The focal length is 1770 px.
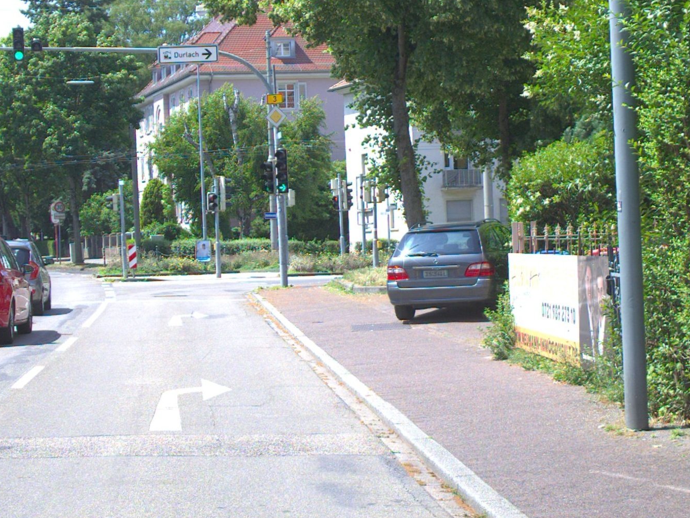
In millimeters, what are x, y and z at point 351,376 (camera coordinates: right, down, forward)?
(69, 1246, 19007)

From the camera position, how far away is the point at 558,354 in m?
17.0

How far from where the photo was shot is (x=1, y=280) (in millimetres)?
24897

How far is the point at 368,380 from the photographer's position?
18471 millimetres

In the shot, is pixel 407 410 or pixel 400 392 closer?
pixel 407 410

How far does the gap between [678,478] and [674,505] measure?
97 cm

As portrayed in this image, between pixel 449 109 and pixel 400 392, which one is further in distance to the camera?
pixel 449 109

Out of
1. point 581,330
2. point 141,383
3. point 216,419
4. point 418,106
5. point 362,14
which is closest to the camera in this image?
point 216,419

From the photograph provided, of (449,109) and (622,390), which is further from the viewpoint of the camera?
(449,109)

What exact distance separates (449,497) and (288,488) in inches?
38.7

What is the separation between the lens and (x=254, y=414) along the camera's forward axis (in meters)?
15.4

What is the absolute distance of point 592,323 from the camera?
52.4 feet

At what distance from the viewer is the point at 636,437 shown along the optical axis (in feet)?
40.0

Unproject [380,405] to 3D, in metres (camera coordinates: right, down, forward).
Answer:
(0.32, 1.31, 15.98)

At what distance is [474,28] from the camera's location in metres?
40.6

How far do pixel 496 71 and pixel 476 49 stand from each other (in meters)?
0.83

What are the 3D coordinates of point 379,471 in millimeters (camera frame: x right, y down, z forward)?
(227, 1390, 11702)

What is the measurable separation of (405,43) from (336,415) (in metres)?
24.1

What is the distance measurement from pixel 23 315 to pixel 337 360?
5575 millimetres

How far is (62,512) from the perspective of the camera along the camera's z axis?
9852mm

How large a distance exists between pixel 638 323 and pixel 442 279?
12.6 m

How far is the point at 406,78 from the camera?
38.8m

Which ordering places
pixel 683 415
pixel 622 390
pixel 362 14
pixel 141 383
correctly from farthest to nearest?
pixel 362 14 > pixel 141 383 > pixel 622 390 > pixel 683 415
